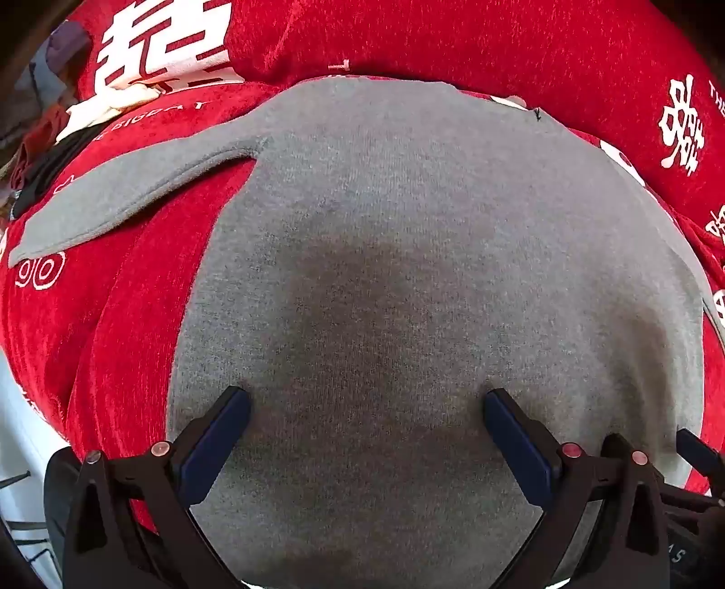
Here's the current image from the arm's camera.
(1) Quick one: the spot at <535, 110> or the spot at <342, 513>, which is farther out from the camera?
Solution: The spot at <535, 110>
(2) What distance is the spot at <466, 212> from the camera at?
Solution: 13.1cm
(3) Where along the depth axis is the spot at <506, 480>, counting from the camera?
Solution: 9.0cm
